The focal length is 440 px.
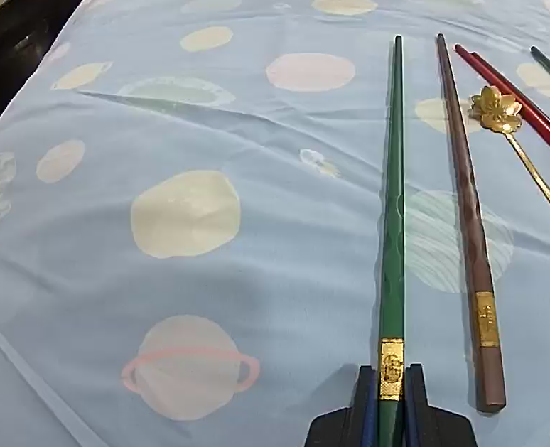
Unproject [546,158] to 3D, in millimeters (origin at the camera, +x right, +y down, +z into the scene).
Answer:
(125, -34, 176)

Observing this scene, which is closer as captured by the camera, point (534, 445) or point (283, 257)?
point (534, 445)

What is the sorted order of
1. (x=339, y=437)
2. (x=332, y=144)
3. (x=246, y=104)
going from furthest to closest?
(x=246, y=104), (x=332, y=144), (x=339, y=437)

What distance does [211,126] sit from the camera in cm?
20.6

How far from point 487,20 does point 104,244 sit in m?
0.295

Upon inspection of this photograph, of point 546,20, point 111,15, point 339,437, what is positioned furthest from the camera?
point 111,15

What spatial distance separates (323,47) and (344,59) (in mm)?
19

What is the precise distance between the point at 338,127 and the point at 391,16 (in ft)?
0.466

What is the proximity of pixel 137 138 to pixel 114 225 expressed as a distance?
0.055m

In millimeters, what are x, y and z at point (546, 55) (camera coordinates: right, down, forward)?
(178, -123, 243)

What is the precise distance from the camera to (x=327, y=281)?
0.472 feet

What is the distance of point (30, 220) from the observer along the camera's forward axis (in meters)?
0.180

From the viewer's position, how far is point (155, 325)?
5.51 inches

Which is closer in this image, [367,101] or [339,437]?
[339,437]

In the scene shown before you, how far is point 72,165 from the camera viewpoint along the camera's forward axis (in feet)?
0.659

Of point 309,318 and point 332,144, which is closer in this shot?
point 309,318

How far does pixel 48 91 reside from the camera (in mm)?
259

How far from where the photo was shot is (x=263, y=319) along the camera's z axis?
13.7cm

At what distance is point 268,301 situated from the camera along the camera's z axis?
141 millimetres

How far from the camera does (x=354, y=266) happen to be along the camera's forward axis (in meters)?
0.147

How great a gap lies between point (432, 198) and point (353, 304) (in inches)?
2.28

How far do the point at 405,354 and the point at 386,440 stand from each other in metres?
0.029

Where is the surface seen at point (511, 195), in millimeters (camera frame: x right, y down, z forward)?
(96, -13, 161)
